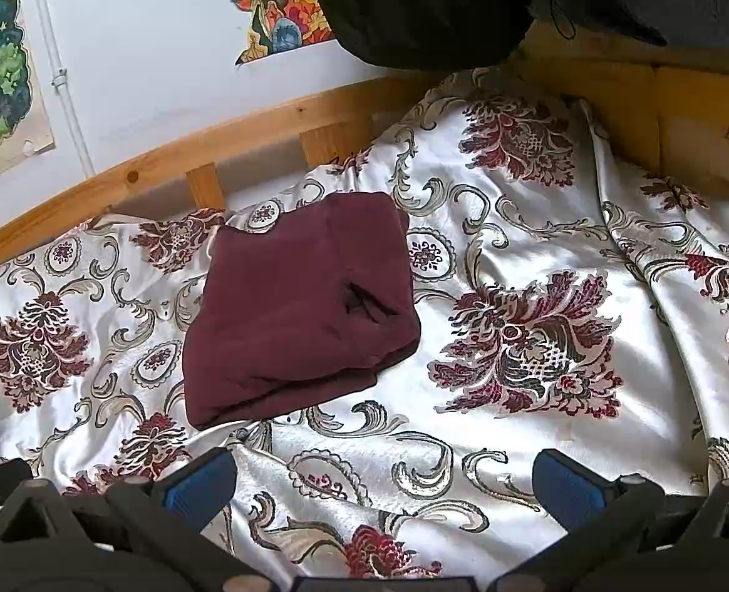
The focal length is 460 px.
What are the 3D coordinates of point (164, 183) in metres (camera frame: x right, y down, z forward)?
(-0.317, -0.184, 0.676)

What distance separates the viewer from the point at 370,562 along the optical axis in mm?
221

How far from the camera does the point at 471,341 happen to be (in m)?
0.37

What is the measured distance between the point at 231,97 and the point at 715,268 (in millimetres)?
715

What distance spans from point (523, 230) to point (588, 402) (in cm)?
21.2

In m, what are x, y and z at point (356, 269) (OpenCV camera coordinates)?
(-0.007, -0.023, 0.401)

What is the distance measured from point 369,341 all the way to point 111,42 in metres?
0.68

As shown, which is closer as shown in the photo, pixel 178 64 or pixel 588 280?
pixel 588 280

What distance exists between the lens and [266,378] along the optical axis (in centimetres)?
35.2

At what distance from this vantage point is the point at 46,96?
0.61 meters

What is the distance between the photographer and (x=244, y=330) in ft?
1.40

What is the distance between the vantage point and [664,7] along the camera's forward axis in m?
0.29

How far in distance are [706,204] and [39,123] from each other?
0.97m

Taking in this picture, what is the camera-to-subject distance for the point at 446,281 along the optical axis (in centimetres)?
45.9

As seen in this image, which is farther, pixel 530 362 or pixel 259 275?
pixel 259 275

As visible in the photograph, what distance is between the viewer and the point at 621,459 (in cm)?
23.3

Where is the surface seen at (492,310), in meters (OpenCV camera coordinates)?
(0.114, 0.012, 0.403)

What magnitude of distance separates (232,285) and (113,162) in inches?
16.45

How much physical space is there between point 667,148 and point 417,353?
1.284 feet

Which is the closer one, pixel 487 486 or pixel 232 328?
pixel 487 486

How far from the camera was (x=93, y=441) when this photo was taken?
388 millimetres

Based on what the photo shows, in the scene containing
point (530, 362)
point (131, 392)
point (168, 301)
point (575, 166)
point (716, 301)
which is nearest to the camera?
point (716, 301)

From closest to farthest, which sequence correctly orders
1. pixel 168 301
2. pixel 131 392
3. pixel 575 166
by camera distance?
pixel 131 392, pixel 575 166, pixel 168 301
